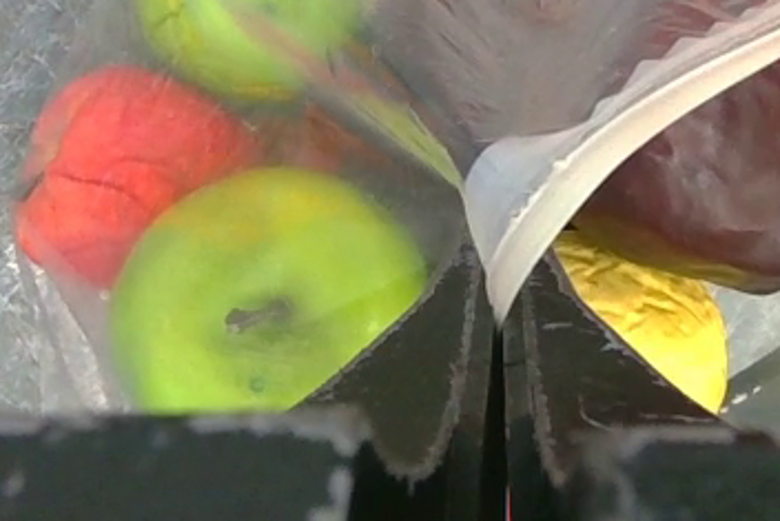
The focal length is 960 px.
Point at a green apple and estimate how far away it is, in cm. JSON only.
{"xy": [273, 273], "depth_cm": 22.2}
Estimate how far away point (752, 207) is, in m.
0.209
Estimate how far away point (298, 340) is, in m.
0.219
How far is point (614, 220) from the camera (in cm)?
21.3
